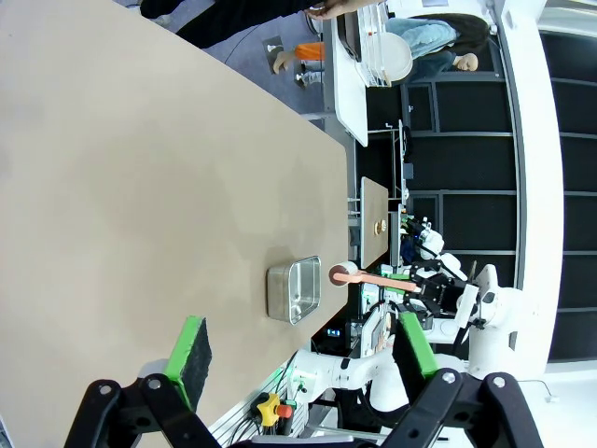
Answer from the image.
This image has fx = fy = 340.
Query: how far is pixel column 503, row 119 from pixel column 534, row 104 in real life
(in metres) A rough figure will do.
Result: I get 0.53 m.
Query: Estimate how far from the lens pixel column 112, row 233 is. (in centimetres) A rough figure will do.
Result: It's about 33 cm away.
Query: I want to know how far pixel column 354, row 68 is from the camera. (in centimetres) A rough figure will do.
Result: It's about 146 cm away.
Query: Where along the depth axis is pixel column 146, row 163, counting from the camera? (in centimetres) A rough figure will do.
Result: Estimated at 38 cm.
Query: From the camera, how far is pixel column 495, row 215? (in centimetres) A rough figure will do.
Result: That's 403 cm.
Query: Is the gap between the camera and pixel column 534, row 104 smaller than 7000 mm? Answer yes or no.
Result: yes
